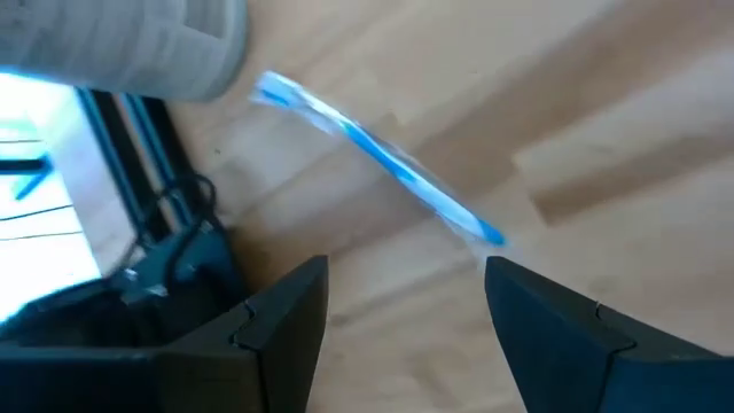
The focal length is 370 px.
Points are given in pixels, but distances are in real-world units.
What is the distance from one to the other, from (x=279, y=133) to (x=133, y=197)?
167 millimetres

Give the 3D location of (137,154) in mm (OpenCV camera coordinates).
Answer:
(-214, -51, 339)

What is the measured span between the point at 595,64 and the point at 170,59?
24.3 centimetres

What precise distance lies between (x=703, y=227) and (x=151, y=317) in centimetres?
31.4

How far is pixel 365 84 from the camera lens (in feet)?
0.781

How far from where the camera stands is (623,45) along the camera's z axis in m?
0.179

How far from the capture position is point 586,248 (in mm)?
197

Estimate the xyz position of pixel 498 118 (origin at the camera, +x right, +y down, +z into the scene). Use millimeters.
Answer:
(72, -51, 207)

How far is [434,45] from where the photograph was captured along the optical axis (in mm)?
217

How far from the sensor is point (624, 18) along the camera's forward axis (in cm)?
17.7

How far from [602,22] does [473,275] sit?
14.9cm

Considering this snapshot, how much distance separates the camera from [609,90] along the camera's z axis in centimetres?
18.3

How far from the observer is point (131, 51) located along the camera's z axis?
207 mm

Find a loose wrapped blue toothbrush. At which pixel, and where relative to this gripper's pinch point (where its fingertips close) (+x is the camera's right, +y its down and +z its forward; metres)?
(380, 161), offset (-0.003, -0.050, 0.126)

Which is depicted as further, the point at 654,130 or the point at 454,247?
the point at 454,247

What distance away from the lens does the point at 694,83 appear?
0.169 meters

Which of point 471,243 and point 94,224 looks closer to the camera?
point 471,243

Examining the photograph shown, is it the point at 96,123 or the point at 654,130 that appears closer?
the point at 654,130
